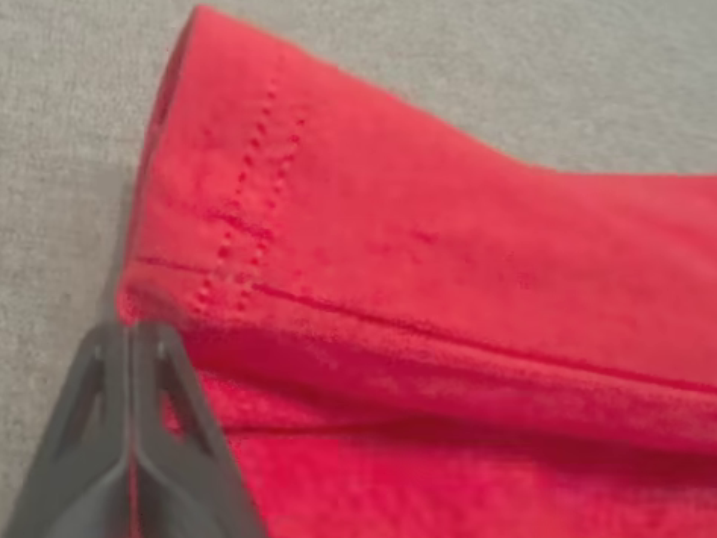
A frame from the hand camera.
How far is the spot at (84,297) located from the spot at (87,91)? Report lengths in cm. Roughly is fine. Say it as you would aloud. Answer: Five centimetres
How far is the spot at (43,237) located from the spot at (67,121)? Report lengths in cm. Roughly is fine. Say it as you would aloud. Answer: Three centimetres
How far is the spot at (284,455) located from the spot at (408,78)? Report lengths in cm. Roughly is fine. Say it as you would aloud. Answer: Eleven centimetres
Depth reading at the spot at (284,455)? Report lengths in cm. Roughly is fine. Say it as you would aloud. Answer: Eleven centimetres
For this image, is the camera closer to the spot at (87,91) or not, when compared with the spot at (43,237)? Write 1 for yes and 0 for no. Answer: 0
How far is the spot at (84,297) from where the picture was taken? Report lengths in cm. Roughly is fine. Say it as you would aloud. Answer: Twelve centimetres
